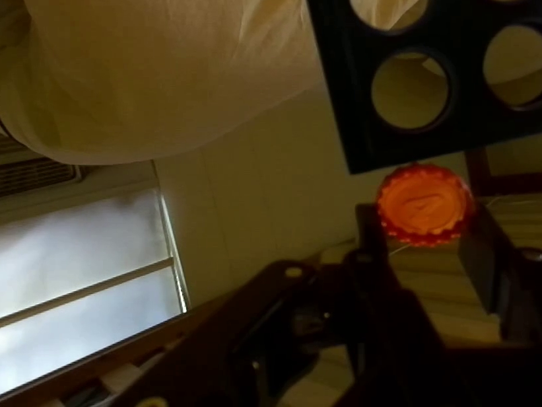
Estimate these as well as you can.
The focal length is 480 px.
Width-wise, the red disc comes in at 3 centimetres.
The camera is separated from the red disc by 16 centimetres.
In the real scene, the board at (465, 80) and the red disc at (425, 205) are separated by 4 centimetres, point to point.
